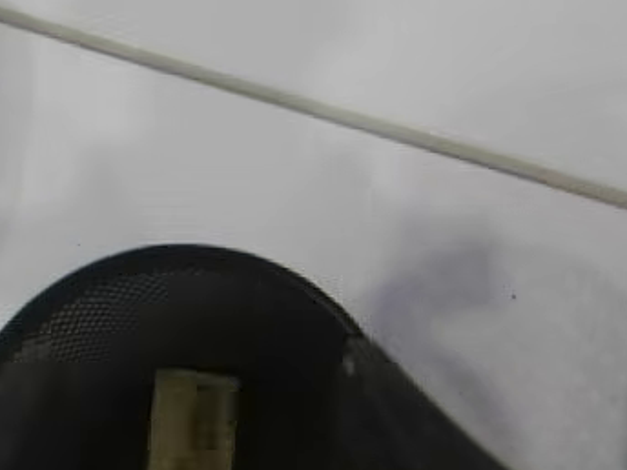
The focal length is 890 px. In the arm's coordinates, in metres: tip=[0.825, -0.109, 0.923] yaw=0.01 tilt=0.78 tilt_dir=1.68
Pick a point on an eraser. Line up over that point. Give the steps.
Eraser: at (192, 432)
Going straight down, the gripper lands at: (227, 434)
Error right in the picture ≈ -0.009 m
Error up in the picture ≈ 0.000 m
Picture right, in the arm's axes = (cos(yaw), sin(yaw)) = (cos(0.01), sin(0.01)) = (1.000, 0.010)
Picture up, in the arm's axes = (-sin(yaw), cos(yaw)) = (-0.010, 1.000)
Move = error right * picture right + error up * picture up = -0.009 * (1.000, 0.010) + 0.000 * (-0.010, 1.000) = (-0.009, 0.000) m
Target = tip + move = (0.825, -0.109) + (-0.009, 0.000) = (0.816, -0.109) m
Length of the move = sqrt((-0.009)^2 + 0.000^2) = 0.009 m
Lined up already (within 0.02 m)? 0.009 < 0.02, so yes
